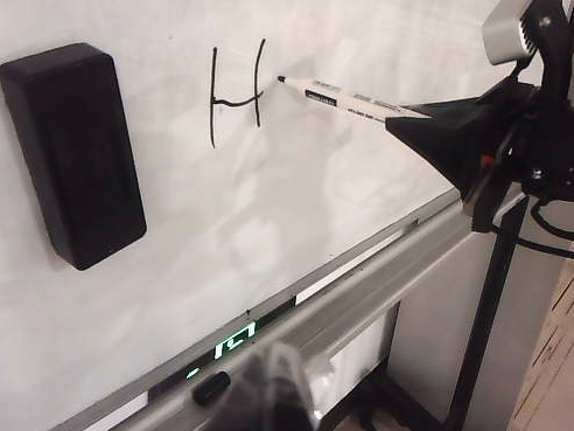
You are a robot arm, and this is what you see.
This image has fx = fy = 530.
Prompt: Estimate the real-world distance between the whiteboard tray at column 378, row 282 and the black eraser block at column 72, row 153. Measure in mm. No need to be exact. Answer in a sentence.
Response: My estimate is 457 millimeters.

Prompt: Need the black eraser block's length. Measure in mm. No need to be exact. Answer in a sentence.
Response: It's 128 millimeters long.

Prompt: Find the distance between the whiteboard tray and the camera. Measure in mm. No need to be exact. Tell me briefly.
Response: Roughly 659 millimeters from the viewpoint.

